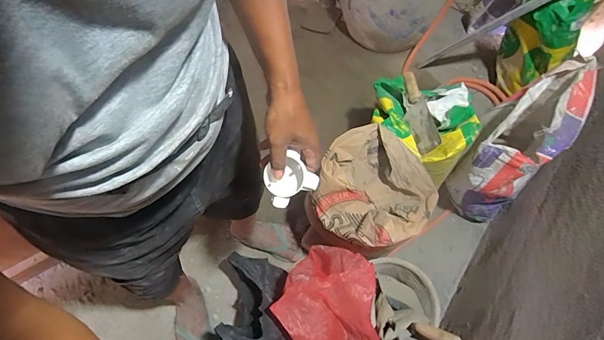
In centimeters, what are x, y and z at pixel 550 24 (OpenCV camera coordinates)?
(74.3, -43.4, 104.5)

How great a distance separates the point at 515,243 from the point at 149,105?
3.280ft

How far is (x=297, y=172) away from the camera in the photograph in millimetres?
539

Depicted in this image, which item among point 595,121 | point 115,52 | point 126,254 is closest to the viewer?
point 115,52

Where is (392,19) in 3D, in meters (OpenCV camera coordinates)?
(0.348, -0.582, 1.338)

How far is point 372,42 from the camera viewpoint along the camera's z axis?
1.462 m

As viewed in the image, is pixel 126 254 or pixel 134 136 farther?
pixel 126 254

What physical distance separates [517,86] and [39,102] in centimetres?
148.0

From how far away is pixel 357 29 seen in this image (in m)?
1.460

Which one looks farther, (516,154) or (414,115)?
(414,115)

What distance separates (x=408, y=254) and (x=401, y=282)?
14.4cm

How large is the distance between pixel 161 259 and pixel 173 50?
0.514 meters

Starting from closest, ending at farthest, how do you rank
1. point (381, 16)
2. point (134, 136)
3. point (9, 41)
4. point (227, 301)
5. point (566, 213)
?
1. point (9, 41)
2. point (134, 136)
3. point (566, 213)
4. point (227, 301)
5. point (381, 16)

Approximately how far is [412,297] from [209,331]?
63.4cm

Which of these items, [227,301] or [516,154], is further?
[227,301]

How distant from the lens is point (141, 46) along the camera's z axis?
0.751 ft

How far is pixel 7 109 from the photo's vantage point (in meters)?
0.175

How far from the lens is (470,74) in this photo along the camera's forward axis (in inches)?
58.15

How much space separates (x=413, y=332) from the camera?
961 mm

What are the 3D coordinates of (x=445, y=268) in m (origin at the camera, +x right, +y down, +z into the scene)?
(0.481, 0.332, 1.166)

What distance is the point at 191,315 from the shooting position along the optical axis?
1069 millimetres

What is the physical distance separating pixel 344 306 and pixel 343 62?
113.9cm

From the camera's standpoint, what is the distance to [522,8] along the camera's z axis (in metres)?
1.113
